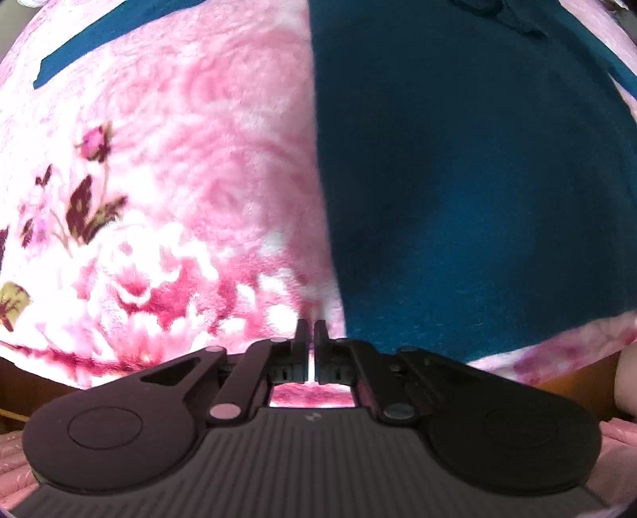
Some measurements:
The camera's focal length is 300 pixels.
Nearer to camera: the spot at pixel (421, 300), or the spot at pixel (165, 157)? The spot at pixel (421, 300)
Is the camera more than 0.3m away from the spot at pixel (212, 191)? No
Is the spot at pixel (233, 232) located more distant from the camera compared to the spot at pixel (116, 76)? No
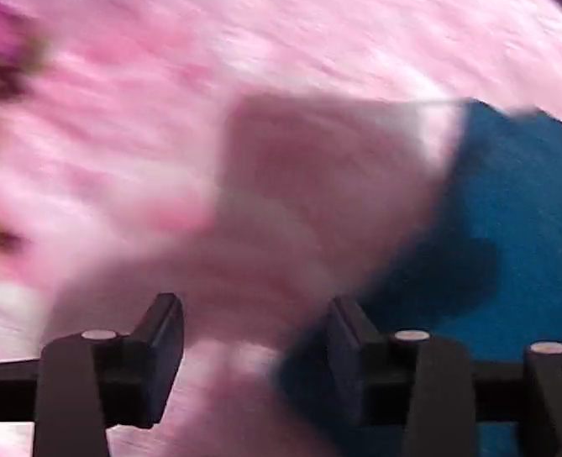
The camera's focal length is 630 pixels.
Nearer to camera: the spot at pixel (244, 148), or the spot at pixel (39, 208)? The spot at pixel (39, 208)
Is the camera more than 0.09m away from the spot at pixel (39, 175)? Yes
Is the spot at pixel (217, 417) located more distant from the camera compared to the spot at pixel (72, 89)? No
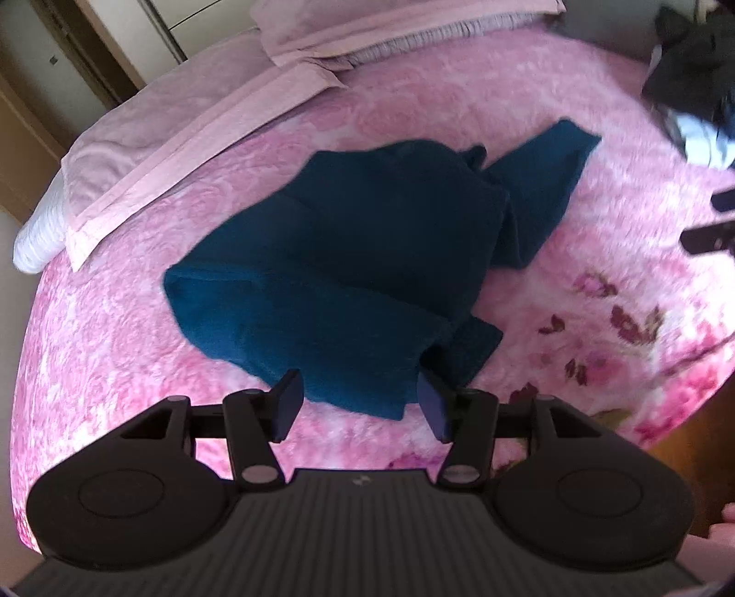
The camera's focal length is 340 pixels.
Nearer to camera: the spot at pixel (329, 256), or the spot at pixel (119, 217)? The spot at pixel (329, 256)
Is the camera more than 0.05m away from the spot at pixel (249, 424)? Yes
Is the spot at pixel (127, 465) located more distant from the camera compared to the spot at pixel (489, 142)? No
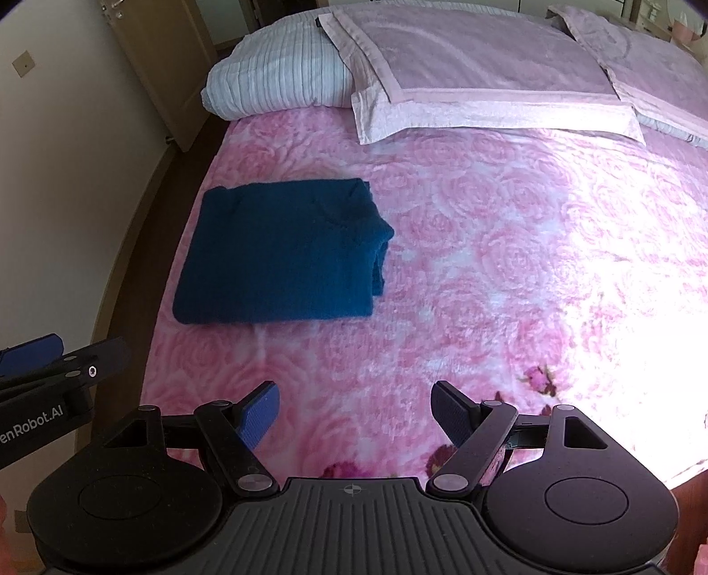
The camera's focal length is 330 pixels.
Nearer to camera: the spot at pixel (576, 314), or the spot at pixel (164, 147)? The spot at pixel (576, 314)
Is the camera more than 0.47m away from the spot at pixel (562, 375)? No
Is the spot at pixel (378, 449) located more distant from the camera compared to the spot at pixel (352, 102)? No
